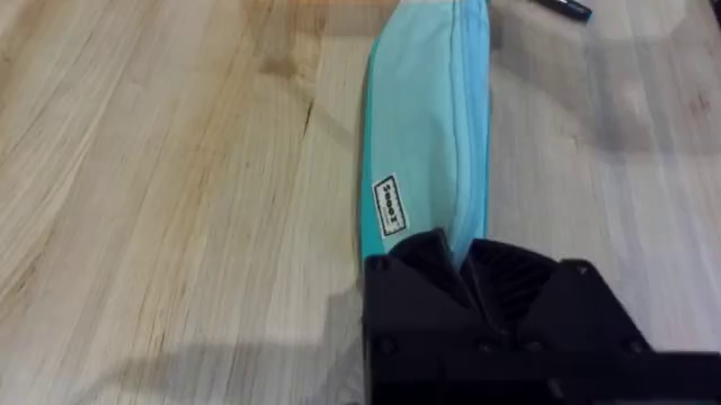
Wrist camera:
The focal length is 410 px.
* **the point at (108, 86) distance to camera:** 29.5 cm.
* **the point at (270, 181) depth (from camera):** 27.9 cm.
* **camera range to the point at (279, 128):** 29.6 cm.
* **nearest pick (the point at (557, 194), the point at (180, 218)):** The point at (180, 218).
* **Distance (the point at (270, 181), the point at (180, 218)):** 6.2 cm.
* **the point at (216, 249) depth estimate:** 25.6 cm.
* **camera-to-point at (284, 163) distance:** 28.5 cm.
